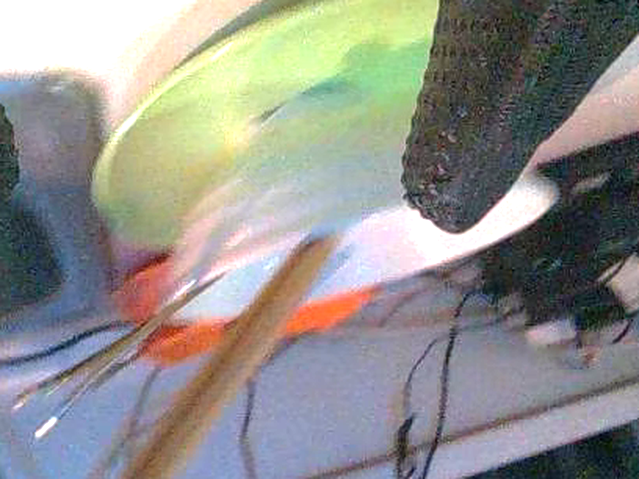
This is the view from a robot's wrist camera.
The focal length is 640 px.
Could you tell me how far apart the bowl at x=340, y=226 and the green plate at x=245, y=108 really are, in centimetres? 7.6
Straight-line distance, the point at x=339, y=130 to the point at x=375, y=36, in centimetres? 3.4
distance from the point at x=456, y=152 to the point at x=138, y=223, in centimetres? 23.4
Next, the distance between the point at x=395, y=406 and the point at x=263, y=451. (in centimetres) 14.1
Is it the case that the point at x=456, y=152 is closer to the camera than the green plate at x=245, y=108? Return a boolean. true
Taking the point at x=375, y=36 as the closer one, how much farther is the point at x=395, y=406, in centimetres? 42.6
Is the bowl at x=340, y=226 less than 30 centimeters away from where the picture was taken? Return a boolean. true
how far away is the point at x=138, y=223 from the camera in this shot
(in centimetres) 29.3
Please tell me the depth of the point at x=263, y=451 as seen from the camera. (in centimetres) 58.2
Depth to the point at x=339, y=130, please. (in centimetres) 21.5
